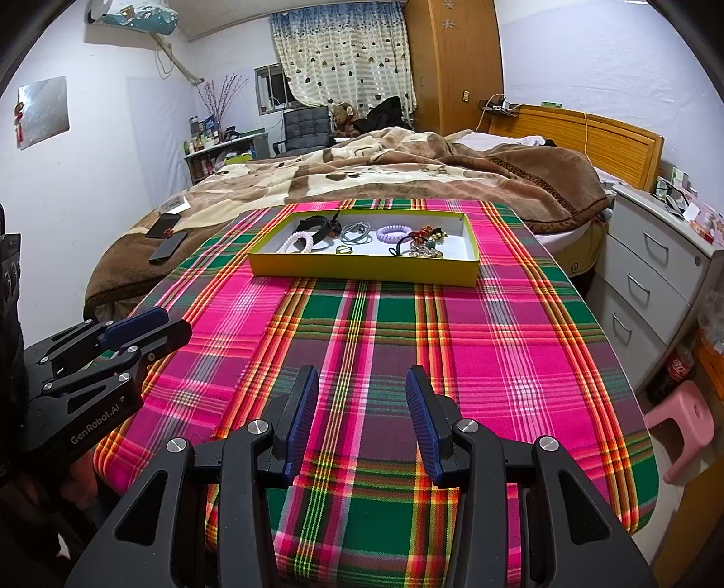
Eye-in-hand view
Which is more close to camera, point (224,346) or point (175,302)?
point (224,346)
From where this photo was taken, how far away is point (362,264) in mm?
305
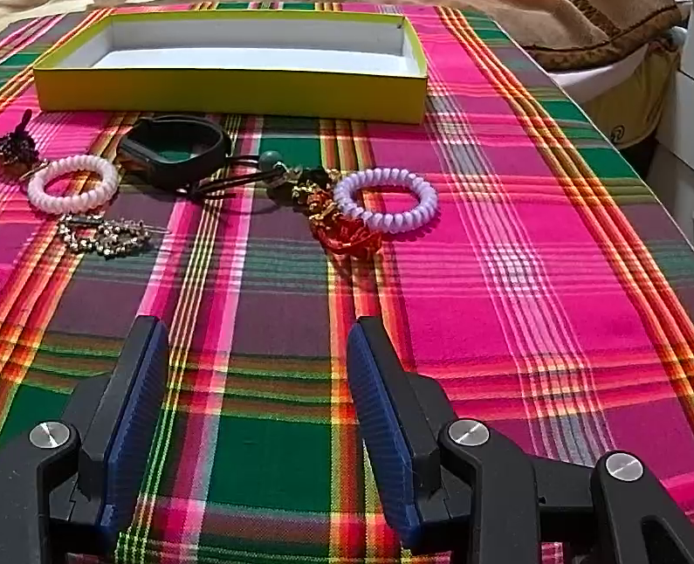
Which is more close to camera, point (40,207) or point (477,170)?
point (40,207)
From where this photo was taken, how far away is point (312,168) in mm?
297
